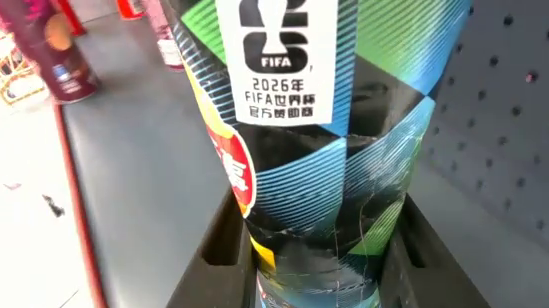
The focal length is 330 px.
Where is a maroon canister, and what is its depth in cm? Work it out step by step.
Position in the image: (31, 19)
Edge pixels: (26, 56), (68, 27)
Size in pixels = sqrt((68 - 26)^2 + (56 - 27)^2) = 51 px
True size: about 6.2 cm
Depth = focal length * true size / size in pixels = 330 * 6.2 / 51 = 40.1 cm
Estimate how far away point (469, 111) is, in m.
0.247
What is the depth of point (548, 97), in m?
0.196
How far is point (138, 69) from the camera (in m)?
0.510
